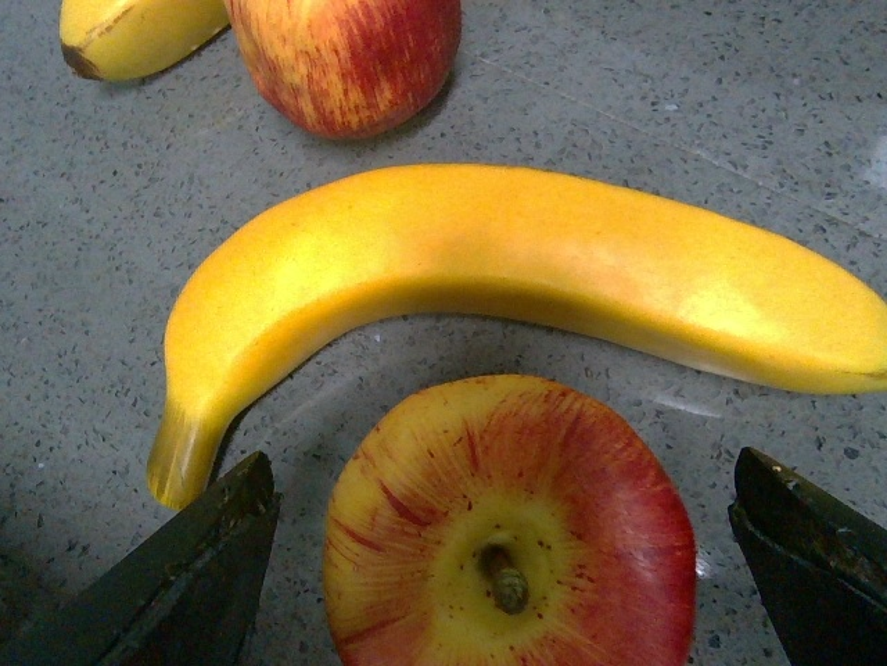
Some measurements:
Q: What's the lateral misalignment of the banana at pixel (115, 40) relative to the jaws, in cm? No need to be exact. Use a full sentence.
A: Compared with the fingertips, the banana at pixel (115, 40) sits off to the side by 13 centimetres left.
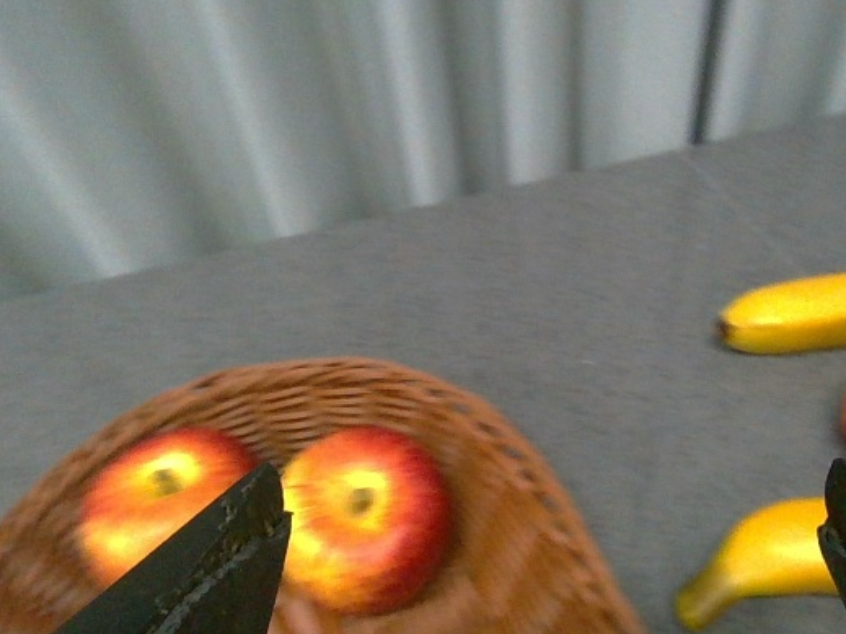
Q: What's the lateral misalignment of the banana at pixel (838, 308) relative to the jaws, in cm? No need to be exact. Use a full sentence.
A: Compared with the fingertips, the banana at pixel (838, 308) sits off to the side by 19 centimetres right.
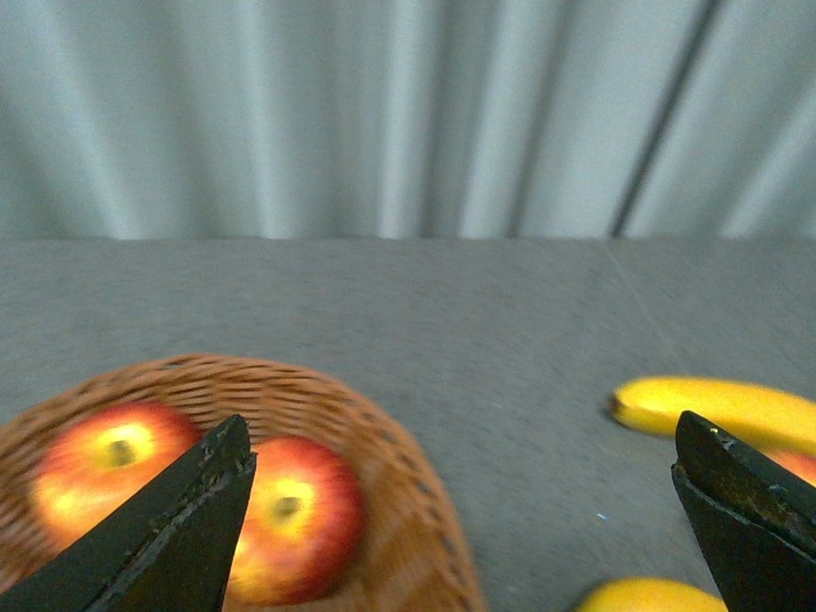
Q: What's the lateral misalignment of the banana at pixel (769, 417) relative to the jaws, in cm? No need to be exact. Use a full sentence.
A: Compared with the fingertips, the banana at pixel (769, 417) sits off to the side by 23 centimetres right.
